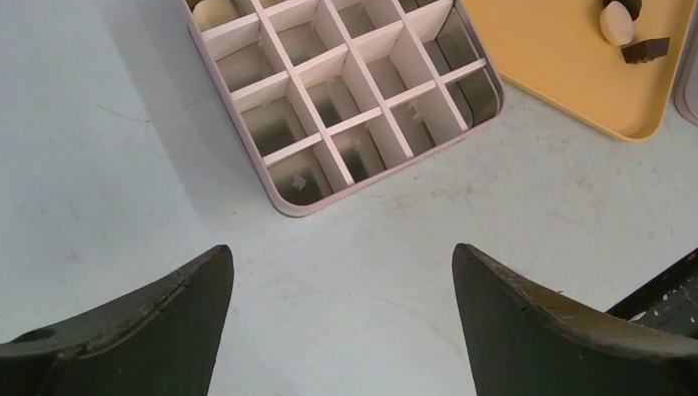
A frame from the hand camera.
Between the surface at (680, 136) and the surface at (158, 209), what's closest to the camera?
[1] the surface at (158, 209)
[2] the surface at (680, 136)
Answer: [1]
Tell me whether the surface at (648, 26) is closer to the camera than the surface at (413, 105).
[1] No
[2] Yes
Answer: [1]
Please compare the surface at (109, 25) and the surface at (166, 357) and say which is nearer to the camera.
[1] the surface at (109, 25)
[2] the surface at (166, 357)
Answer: [2]
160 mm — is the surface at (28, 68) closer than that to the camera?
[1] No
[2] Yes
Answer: [1]
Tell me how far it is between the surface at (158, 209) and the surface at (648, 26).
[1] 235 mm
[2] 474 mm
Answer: [2]
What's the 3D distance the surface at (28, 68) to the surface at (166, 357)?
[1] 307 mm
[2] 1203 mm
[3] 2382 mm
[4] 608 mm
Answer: [1]
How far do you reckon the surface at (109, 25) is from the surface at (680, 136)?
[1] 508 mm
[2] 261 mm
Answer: [1]
